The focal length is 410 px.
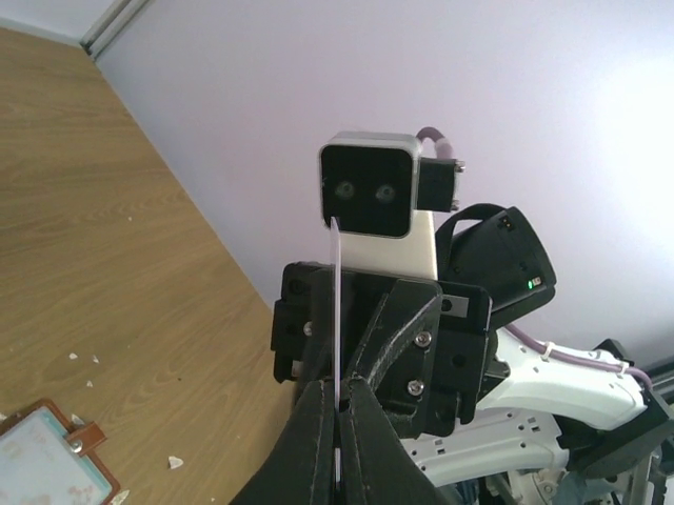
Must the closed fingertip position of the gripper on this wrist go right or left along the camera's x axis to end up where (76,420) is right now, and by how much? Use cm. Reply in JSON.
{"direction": "left", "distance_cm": 23.5}

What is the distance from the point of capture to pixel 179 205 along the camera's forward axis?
67.6 cm

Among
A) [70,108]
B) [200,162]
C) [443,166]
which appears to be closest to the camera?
[443,166]

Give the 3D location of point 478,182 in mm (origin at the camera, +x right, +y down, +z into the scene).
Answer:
(228, -118, 656)

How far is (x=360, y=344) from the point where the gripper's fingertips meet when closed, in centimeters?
4.2

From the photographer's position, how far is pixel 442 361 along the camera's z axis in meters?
0.194

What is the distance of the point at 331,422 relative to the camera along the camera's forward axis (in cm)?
7.2

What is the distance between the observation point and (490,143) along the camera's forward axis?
0.636 metres

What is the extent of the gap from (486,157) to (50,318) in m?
0.608

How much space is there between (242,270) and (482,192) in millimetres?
446

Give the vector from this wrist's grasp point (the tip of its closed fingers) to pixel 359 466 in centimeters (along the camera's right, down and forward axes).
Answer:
(0.3, -0.4, -3.6)

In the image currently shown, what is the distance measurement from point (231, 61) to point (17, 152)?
0.355m

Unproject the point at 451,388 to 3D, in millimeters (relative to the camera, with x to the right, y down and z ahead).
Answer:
(53, 61, 190)

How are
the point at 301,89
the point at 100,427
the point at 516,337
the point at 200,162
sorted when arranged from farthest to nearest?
the point at 200,162
the point at 301,89
the point at 100,427
the point at 516,337

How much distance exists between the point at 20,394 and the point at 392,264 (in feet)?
1.142

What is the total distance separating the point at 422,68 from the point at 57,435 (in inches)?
25.05

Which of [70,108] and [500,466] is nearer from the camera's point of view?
[500,466]

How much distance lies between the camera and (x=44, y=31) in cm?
62.7

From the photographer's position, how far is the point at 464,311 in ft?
0.629

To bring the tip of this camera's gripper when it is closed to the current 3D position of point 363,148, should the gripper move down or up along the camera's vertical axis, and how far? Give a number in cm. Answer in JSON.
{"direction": "up", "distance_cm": 7.9}

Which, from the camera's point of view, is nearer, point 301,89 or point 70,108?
point 70,108

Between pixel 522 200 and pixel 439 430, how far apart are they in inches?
21.85

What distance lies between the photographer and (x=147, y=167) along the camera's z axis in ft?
2.153

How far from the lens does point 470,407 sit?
0.622 feet

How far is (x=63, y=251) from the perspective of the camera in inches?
17.68

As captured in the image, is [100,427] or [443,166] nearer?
[443,166]

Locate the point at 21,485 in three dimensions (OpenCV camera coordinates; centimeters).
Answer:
(-23.3, 17.0, 30.4)
